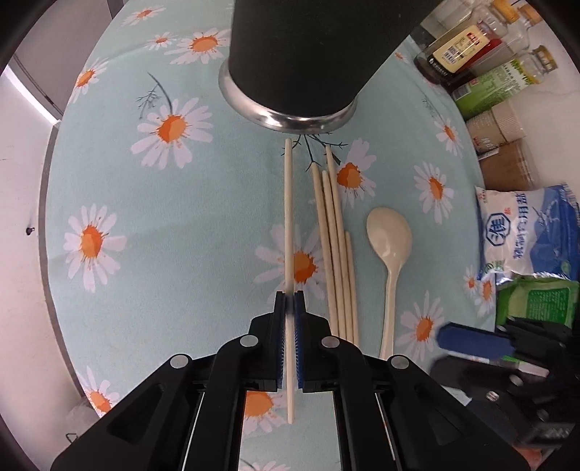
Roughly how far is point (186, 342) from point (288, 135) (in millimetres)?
158

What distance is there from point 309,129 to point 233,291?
0.124m

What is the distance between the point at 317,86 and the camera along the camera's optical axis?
0.363 feet

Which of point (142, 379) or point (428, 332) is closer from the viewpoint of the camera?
point (142, 379)

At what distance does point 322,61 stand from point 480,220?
248 millimetres

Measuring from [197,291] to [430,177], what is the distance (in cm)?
22.0

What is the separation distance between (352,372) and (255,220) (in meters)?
0.104

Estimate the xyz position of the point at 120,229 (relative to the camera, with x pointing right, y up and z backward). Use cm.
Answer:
(-11.2, 0.9, -11.6)

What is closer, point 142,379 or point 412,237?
point 142,379

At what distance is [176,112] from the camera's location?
0.129m

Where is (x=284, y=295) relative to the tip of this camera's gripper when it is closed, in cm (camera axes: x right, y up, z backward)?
(-0.4, 0.6, 1.3)

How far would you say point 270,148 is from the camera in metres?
0.145

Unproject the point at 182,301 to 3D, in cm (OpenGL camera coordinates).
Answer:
(-6.7, -3.7, -12.4)

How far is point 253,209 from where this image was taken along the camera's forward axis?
139mm

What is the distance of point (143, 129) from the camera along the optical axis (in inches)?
4.81

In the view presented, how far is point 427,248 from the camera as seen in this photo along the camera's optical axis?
0.173 metres

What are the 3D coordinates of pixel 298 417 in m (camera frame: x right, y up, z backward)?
(0.005, -0.136, -0.134)

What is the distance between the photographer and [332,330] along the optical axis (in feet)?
0.471

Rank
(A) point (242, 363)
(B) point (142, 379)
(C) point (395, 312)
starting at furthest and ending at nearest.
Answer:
(C) point (395, 312)
(B) point (142, 379)
(A) point (242, 363)

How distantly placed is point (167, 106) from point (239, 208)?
10.3cm

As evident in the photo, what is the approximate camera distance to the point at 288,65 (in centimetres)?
9.4

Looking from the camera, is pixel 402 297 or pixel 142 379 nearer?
pixel 142 379

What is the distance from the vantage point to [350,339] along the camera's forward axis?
0.145 m

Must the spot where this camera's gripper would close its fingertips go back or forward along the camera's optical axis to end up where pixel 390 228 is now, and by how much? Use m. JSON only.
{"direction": "forward", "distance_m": 0.022}

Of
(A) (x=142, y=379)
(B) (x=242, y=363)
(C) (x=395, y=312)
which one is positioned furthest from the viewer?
(C) (x=395, y=312)

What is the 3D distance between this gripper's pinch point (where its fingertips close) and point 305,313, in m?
0.033

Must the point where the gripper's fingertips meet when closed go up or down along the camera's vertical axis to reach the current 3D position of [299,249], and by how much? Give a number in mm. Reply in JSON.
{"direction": "up", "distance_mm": 30}
